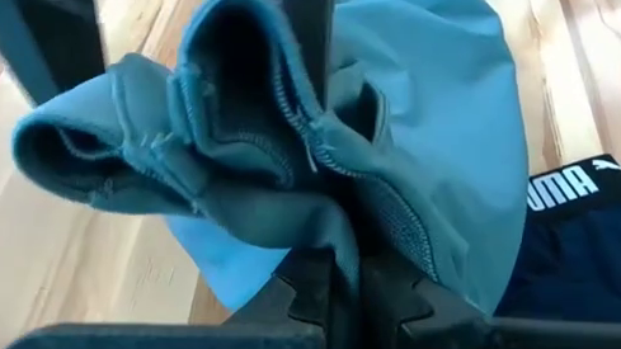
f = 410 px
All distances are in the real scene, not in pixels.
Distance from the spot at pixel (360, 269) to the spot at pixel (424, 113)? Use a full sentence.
Going straight from the spot at pixel (424, 113) to the spot at pixel (360, 269) covers 235 millimetres.

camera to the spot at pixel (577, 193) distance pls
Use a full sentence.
Measured from the camera, the spot at pixel (577, 193) is 318 millimetres away.

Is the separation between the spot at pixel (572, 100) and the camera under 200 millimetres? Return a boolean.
false

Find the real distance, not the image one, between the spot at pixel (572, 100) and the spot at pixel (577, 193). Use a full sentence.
The straight-line distance between the spot at pixel (572, 100) and the spot at pixel (577, 193) is 106 millimetres.

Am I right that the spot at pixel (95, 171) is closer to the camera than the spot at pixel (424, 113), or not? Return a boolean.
true

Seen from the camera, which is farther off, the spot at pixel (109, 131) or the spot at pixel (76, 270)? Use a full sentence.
Looking at the spot at pixel (109, 131) and the spot at pixel (76, 270), the one further back is the spot at pixel (76, 270).

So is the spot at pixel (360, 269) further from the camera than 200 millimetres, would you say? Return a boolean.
false

